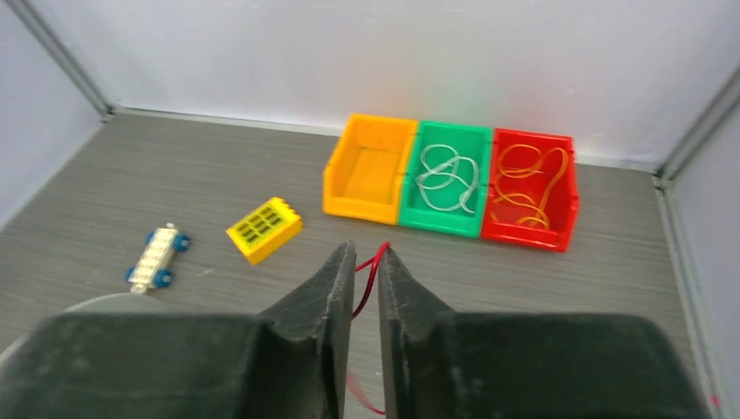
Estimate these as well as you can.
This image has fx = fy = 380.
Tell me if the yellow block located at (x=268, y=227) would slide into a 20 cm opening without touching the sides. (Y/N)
Y
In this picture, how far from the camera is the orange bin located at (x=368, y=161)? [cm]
69.1 cm
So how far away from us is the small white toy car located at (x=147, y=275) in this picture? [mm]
559 mm
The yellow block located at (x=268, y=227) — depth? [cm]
58.7 cm
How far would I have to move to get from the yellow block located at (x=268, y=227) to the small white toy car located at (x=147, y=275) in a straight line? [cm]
18.9 cm
